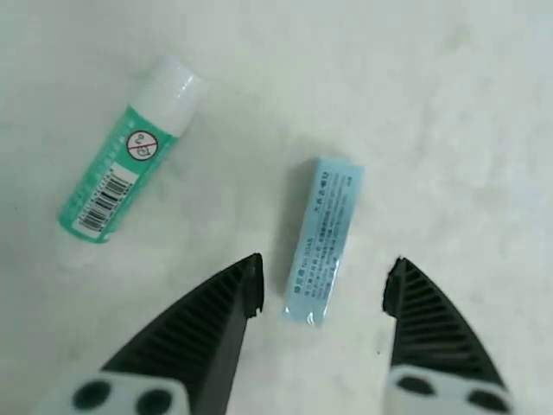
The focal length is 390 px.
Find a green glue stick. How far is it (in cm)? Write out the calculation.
Location: (122, 156)
Edge pixels: (73, 235), (189, 70)
Span in pixels = sqrt((189 - 73)**2 + (235 - 70)**2) = 202 px
Physical span ~ 6.8 cm
Distance = focal length * physical span / span in pixels = 390 * 6.8 / 202 = 13.1 cm
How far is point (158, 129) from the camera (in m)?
0.125
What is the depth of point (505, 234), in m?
0.146
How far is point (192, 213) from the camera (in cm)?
14.9
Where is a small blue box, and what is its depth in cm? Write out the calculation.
Location: (324, 238)
Edge pixels: (302, 322), (342, 159)
Span in pixels = sqrt((342 - 302)**2 + (322 - 159)**2) = 168 px
Physical span ~ 6.0 cm
Distance = focal length * physical span / span in pixels = 390 * 6.0 / 168 = 13.9 cm
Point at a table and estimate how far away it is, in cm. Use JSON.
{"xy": [432, 104], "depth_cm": 13.9}
